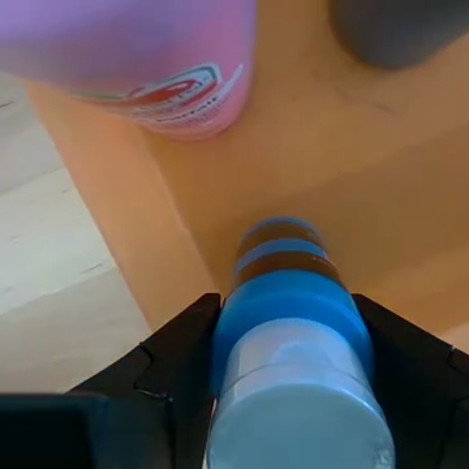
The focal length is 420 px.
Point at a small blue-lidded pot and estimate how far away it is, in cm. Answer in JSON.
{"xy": [289, 352], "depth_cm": 6.7}
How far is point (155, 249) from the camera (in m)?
0.177
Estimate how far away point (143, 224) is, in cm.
17.6
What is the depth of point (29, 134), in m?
0.171
